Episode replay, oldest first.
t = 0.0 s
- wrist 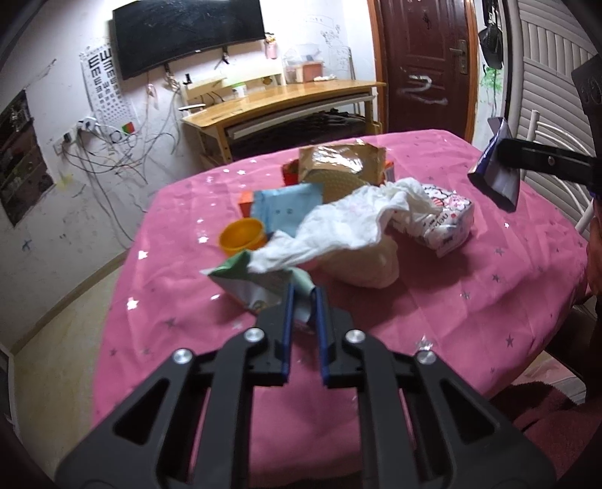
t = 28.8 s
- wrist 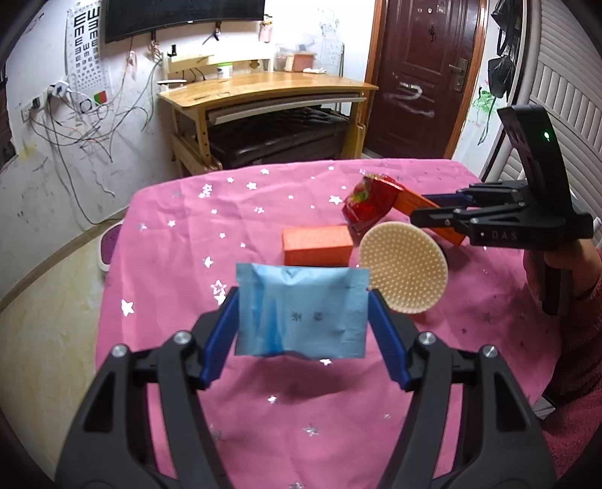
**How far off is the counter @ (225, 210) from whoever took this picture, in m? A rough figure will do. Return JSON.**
{"estimate_m": 0.23}

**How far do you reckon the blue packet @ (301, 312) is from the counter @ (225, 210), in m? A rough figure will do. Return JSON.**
{"estimate_m": 0.16}

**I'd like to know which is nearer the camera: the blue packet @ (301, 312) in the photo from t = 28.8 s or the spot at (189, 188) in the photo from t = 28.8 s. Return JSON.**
{"estimate": "blue packet @ (301, 312) in the photo from t = 28.8 s"}

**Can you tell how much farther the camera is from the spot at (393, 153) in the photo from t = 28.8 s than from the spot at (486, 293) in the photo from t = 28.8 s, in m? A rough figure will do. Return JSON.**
{"estimate_m": 1.69}

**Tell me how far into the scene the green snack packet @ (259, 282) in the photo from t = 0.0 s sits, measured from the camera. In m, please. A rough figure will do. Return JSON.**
{"estimate_m": 0.14}

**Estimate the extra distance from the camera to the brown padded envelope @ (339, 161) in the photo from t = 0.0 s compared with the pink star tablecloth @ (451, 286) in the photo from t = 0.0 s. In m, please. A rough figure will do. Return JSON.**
{"estimate_m": 0.05}

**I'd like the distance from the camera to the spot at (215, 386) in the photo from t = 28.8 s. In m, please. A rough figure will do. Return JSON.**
{"estimate_m": 0.11}

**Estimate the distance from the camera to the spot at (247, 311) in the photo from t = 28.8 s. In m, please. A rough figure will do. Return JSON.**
{"estimate_m": 0.11}

